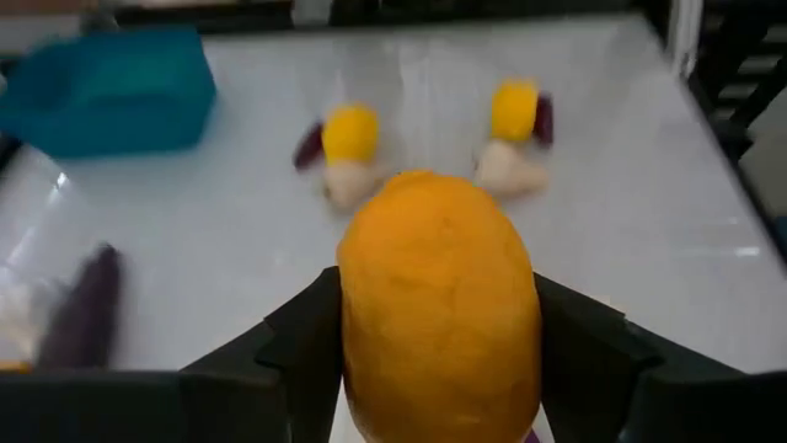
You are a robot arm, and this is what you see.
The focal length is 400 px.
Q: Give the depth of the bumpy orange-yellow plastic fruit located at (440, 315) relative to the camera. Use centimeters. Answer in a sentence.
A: From the viewpoint of this photo, the bumpy orange-yellow plastic fruit located at (440, 315) is 7.9 centimeters away.
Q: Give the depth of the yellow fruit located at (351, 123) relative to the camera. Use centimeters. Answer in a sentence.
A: From the viewpoint of this photo, the yellow fruit located at (351, 123) is 36.1 centimeters away.
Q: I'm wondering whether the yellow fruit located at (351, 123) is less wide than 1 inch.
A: No
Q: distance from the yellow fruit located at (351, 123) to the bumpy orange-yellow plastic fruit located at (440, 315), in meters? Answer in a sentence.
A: The Euclidean distance from the yellow fruit located at (351, 123) to the bumpy orange-yellow plastic fruit located at (440, 315) measures 0.307 meters.
